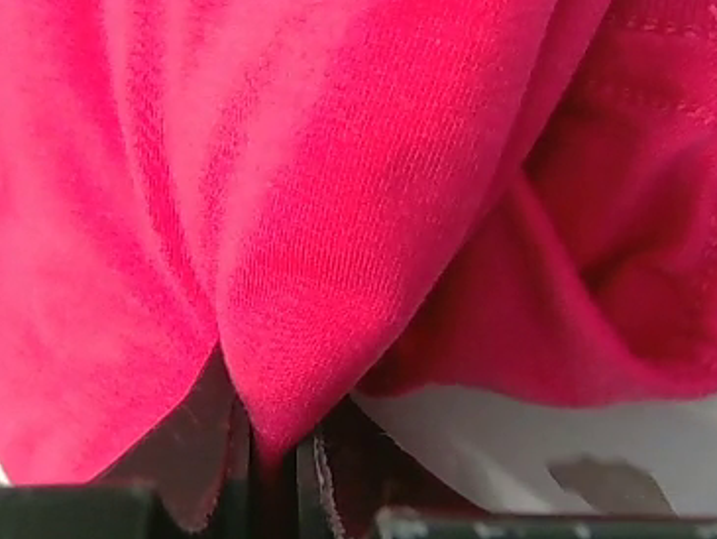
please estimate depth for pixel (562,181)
0.107 metres
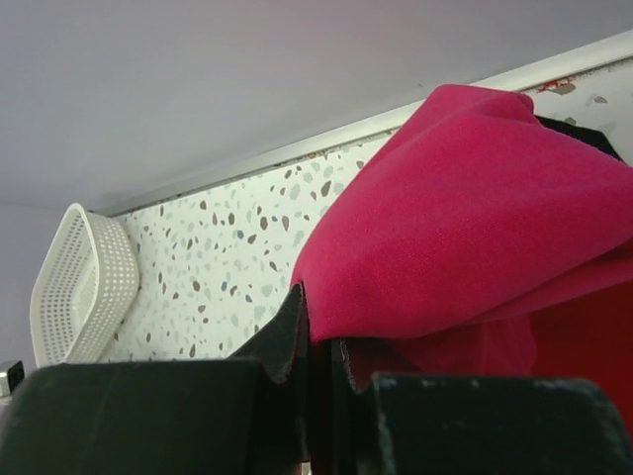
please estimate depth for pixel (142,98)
0.372 metres
